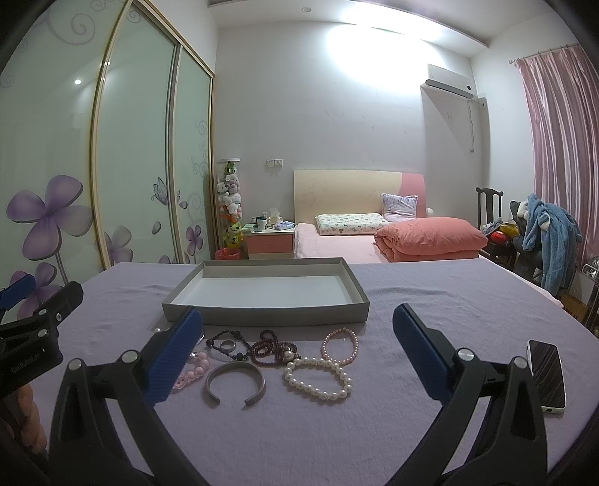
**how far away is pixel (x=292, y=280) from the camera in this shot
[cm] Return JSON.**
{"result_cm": 48}

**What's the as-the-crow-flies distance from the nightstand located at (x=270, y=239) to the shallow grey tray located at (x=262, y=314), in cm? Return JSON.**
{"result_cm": 184}

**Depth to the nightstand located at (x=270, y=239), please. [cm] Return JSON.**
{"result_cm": 213}

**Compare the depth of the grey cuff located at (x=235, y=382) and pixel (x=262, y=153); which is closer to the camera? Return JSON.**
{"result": "grey cuff located at (x=235, y=382)"}

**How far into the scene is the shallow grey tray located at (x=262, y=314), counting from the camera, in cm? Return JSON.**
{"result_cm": 32}

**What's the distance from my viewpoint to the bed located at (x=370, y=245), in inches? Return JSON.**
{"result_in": 66}

